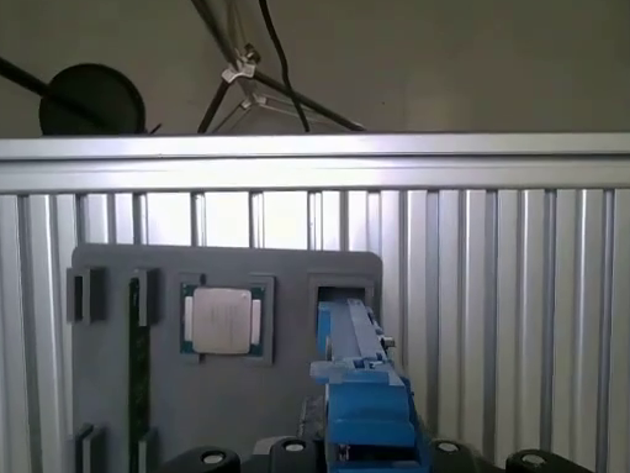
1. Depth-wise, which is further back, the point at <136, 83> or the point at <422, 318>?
The point at <136, 83>.
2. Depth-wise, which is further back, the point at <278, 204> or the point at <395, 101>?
The point at <395, 101>.
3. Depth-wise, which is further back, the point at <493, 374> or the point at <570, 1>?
The point at <570, 1>.
